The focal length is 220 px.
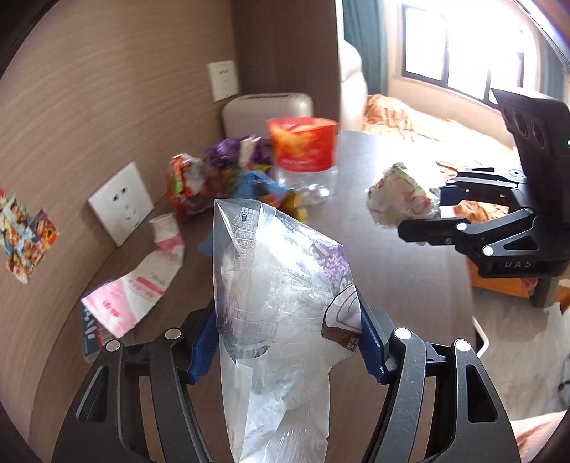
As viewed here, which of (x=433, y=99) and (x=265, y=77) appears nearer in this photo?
(x=265, y=77)

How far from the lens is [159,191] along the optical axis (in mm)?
301

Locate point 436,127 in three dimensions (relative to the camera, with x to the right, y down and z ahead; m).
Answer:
(1.232, -0.901, 1.298)

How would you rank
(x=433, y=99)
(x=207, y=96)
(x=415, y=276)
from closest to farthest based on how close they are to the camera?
(x=415, y=276) → (x=207, y=96) → (x=433, y=99)

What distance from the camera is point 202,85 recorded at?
1.012 ft

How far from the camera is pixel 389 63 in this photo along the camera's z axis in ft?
5.04

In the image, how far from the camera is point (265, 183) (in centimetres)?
15.4

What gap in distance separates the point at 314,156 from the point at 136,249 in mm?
246

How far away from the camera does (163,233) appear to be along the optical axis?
0.21 metres

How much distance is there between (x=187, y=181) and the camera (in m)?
0.21

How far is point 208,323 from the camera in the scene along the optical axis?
3.15 inches

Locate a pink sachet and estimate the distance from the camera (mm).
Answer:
(142, 285), 182 mm

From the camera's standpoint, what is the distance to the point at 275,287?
7.5cm

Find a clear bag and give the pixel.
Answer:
[278, 285]

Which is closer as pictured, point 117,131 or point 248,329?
point 248,329

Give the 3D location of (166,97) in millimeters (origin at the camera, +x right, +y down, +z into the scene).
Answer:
(-184, -219, 250)

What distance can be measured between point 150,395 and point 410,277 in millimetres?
259

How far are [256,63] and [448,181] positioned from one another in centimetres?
44.6

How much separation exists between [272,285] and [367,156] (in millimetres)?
357
